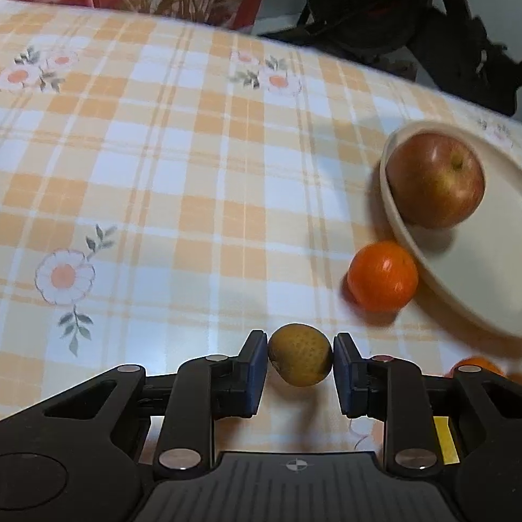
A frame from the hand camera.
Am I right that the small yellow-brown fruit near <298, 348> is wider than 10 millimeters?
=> Yes
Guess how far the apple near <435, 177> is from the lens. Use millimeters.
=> 222 millimeters
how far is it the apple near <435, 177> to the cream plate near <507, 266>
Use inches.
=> 4.6 inches
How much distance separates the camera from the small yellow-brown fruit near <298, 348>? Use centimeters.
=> 14.8 centimeters
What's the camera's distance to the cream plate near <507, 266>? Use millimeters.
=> 284 millimeters
